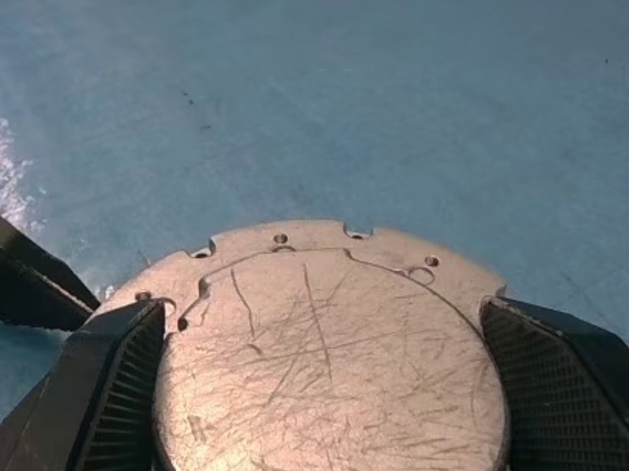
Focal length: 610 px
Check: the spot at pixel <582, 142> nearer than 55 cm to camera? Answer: yes
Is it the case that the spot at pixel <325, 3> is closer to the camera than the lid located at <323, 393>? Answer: no
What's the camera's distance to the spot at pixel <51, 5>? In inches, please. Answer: 11.7 in
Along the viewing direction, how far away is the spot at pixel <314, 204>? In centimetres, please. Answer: 20.6 cm
